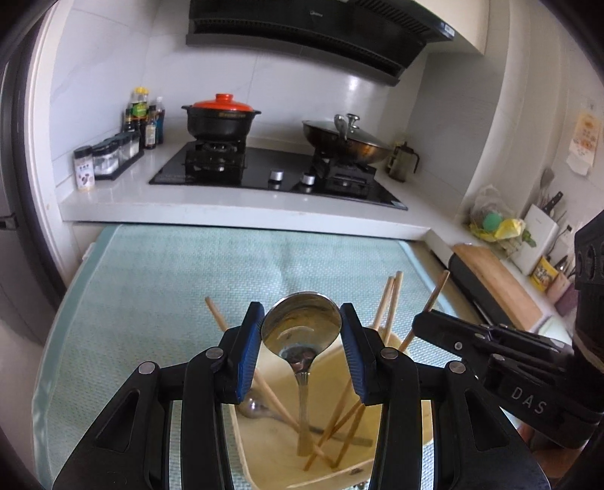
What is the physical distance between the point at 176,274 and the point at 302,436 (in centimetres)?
31.4

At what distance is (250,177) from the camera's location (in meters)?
0.60

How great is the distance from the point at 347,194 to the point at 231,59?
2.377 ft

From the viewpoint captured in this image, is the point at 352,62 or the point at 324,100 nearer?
the point at 352,62

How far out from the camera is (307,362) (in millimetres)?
106

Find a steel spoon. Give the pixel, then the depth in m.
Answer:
(302,323), 0.114 m

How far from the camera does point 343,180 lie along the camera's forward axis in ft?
2.39

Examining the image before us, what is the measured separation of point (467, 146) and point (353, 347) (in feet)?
3.12

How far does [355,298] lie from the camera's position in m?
0.41

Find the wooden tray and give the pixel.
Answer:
(345, 475)

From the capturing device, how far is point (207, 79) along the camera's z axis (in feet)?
2.28

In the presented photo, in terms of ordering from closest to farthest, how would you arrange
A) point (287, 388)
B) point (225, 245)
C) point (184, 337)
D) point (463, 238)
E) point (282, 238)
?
point (287, 388) < point (184, 337) < point (225, 245) < point (282, 238) < point (463, 238)

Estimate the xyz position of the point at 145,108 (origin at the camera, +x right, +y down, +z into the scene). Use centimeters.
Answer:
(-56.8, -52.2, 60.0)

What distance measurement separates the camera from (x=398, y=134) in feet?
3.29

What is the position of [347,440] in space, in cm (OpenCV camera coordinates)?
(5.5, 22.0, 19.8)

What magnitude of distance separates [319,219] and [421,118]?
857 millimetres

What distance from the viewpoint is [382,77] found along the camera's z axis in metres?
0.74

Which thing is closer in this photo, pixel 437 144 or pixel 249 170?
pixel 249 170

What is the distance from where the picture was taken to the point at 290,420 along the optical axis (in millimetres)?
211
